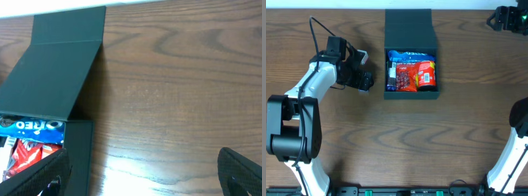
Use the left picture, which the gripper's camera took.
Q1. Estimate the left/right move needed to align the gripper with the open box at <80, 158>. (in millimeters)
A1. 111 millimeters left.

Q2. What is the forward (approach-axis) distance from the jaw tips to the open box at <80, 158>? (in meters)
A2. 0.172 meters.

